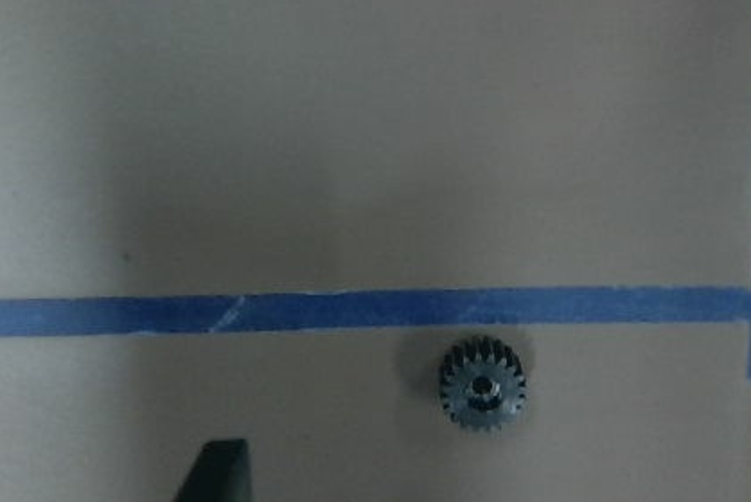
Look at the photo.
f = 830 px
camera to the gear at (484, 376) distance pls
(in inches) 8.2 in
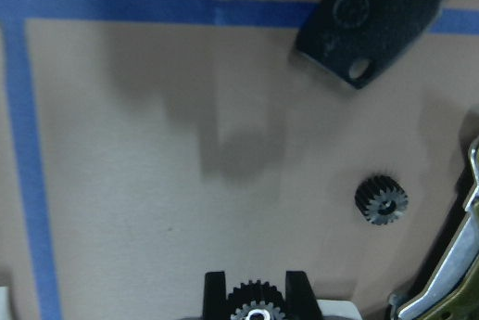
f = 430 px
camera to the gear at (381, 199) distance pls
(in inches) 7.7 in
